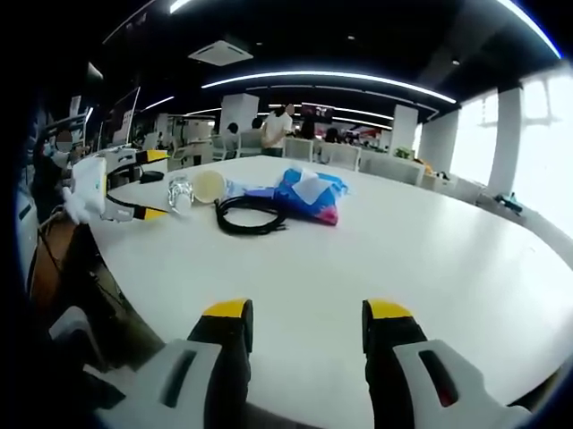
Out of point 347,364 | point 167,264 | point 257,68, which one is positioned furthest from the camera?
point 257,68

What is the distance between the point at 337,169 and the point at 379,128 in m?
4.379

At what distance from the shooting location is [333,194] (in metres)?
0.383

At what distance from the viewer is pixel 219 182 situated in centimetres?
42.0

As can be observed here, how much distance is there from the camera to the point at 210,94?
3984mm

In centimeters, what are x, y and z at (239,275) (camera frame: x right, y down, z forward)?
(-7.3, 7.2, 21.6)

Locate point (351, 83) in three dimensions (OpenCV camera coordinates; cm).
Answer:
(119.6, -309.7, 347.1)

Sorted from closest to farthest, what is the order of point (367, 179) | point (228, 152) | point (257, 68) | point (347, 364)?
point (347, 364)
point (367, 179)
point (228, 152)
point (257, 68)

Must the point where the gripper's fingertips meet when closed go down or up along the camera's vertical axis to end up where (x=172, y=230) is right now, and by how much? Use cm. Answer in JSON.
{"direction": "up", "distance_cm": 3.2}

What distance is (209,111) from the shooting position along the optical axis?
4302 mm

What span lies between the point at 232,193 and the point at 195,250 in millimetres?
215

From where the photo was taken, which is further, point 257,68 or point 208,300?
point 257,68

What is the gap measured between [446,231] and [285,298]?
494 mm

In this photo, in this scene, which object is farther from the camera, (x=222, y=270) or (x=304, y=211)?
(x=304, y=211)

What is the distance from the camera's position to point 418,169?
1151mm

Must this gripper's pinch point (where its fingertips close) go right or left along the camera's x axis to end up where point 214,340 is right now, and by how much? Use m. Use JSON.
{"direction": "left", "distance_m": 0.048}

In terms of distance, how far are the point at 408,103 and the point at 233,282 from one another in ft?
17.160

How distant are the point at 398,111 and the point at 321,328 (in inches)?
197.64

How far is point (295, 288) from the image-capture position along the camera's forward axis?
21.0 centimetres

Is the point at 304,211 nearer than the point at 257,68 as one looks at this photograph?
Yes

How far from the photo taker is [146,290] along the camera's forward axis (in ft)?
0.502

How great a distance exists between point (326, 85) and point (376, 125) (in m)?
1.743

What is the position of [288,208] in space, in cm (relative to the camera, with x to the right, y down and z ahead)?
(-2.2, -1.7, 38.5)

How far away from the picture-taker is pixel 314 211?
375 mm

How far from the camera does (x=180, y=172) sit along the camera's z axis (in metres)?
0.682

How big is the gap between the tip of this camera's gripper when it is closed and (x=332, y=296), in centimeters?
8.8

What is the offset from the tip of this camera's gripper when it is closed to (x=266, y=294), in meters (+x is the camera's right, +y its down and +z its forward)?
(-0.048, 0.030, 0.067)
